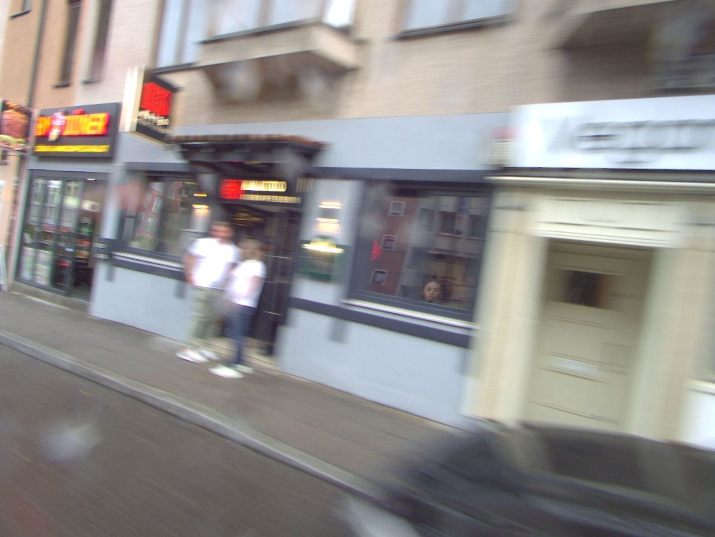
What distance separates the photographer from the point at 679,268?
4.07 meters

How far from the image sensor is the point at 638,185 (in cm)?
418

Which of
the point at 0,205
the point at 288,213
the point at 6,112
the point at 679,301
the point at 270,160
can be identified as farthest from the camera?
the point at 0,205

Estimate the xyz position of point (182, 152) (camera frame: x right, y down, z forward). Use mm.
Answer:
(-2525, -1600, 6269)

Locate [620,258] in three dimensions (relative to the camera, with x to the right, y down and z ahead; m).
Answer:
(2.94, -0.10, 5.11)

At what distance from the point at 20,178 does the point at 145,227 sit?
446 cm

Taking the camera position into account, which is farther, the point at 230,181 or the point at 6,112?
the point at 6,112

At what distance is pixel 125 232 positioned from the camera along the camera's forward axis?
7.89m

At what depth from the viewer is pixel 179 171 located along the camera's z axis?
23.5 feet

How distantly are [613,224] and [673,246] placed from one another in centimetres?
50

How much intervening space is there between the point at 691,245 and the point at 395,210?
7.49 meters

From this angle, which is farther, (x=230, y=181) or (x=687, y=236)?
(x=230, y=181)

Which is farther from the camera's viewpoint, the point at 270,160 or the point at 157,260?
the point at 157,260

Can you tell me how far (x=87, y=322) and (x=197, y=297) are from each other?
321 cm

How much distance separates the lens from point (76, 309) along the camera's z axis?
838 cm

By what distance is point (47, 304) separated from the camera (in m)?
8.70

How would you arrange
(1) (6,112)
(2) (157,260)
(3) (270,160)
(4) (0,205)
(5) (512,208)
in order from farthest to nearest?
(4) (0,205), (1) (6,112), (2) (157,260), (3) (270,160), (5) (512,208)

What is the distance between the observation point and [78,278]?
10.7m

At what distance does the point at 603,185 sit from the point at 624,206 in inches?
10.9

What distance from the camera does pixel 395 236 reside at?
1120cm

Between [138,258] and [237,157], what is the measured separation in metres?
3.25

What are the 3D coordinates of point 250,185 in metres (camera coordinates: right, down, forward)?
(-1.61, -1.20, 6.55)

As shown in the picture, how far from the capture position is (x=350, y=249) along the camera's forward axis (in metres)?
5.52
